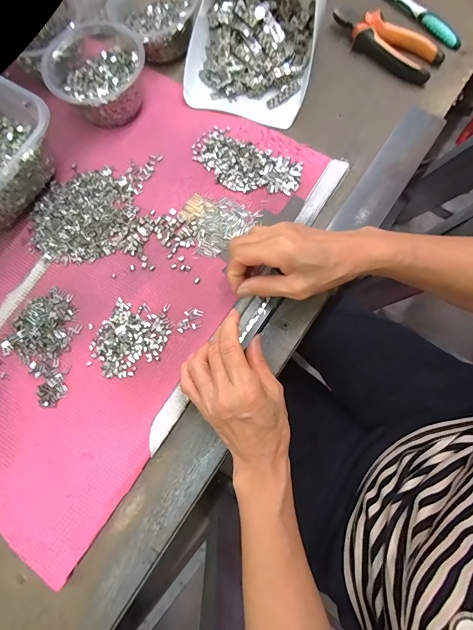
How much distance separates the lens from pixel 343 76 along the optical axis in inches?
18.00

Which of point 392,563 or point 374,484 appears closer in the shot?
point 392,563

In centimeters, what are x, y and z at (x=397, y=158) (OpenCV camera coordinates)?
(19.2, -18.6, 41.4)

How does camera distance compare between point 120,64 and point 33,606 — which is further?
point 120,64

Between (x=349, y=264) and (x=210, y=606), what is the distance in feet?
2.047

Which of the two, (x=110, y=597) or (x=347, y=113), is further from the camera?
(x=347, y=113)

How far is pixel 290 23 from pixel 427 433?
535 millimetres

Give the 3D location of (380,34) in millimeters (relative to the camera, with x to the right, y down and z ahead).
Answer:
(186, -364, 451)

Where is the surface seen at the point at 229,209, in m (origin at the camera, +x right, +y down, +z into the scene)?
(-0.008, -0.123, 0.405)

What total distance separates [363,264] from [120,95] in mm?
336

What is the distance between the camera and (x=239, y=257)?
0.316 meters

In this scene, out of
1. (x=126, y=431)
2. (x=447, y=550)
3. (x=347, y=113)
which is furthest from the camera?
(x=347, y=113)

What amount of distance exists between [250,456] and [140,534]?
0.138 m

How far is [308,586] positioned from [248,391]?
171mm

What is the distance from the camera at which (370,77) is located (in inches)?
17.86

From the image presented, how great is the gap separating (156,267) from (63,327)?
120mm

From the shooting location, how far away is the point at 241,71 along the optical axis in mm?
437

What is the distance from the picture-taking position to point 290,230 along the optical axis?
0.305 metres

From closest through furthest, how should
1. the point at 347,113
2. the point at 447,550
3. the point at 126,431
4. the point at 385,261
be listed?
the point at 447,550 < the point at 385,261 < the point at 126,431 < the point at 347,113

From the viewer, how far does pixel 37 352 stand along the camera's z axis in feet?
1.228

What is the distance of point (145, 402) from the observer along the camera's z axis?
356 millimetres

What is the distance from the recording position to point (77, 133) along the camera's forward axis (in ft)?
1.459

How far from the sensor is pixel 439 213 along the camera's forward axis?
100.8 centimetres
